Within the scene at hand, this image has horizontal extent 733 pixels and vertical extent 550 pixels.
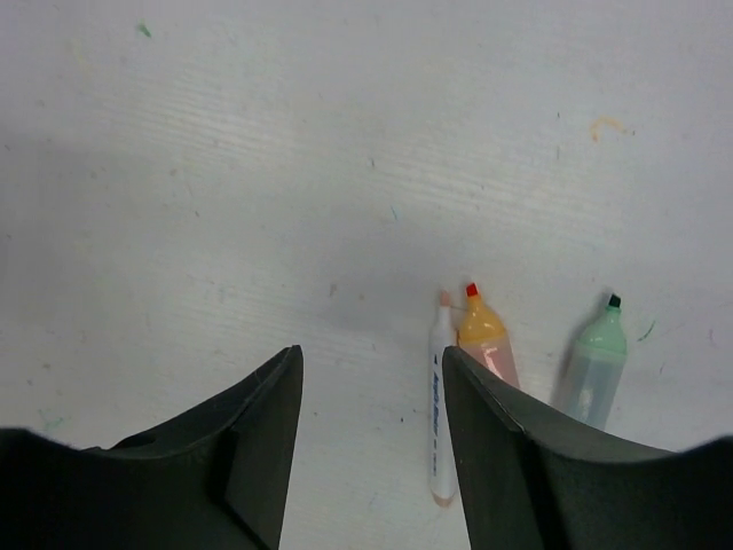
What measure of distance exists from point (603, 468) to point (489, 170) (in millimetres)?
187

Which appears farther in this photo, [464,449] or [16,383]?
[16,383]

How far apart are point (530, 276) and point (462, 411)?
0.401ft

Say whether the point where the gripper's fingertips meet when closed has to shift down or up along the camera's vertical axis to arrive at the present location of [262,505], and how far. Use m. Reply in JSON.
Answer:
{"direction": "down", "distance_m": 0.030}

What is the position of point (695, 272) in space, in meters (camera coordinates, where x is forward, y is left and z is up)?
(0.212, -0.152, 0.005)

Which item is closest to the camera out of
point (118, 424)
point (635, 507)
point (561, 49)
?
point (635, 507)

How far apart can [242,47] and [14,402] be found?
236 millimetres

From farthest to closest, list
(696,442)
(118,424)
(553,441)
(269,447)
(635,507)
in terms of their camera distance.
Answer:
(118,424)
(696,442)
(269,447)
(553,441)
(635,507)

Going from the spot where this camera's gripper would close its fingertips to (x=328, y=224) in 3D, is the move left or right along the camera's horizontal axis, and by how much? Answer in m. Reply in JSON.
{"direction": "left", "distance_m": 0.022}

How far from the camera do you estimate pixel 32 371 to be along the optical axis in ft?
0.827

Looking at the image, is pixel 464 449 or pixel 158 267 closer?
pixel 464 449

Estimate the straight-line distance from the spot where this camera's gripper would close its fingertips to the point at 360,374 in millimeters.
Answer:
91

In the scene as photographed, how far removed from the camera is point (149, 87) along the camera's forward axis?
0.729ft

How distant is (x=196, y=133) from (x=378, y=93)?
9.3 cm

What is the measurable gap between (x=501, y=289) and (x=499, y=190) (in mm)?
48

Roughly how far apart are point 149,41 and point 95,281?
0.126 metres

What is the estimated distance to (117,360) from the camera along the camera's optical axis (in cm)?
24.6

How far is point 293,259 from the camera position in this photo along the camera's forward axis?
9.01 inches

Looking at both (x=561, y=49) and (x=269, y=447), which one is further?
(x=561, y=49)

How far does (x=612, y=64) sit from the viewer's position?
20.2cm

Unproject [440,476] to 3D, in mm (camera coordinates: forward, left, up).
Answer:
(238, -34, -103)

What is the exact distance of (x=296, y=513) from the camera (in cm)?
25.1

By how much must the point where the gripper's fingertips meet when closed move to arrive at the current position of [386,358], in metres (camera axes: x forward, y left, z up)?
(0.083, -0.007, -0.021)

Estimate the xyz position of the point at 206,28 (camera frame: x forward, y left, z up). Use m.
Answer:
(0.215, 0.082, 0.123)

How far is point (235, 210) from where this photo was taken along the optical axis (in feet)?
0.747

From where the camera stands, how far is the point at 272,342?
0.776ft

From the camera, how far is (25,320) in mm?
248
